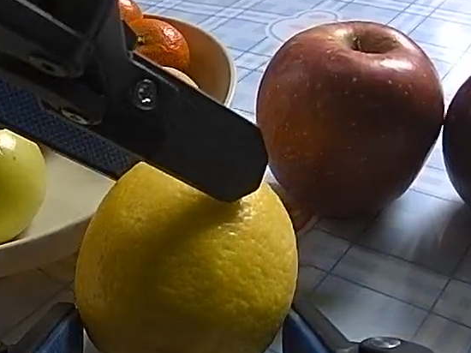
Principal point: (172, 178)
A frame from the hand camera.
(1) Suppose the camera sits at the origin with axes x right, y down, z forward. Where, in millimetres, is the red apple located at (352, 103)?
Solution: (54, -16, 189)
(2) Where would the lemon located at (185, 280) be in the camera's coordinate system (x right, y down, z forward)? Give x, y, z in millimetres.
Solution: (2, 23, 119)
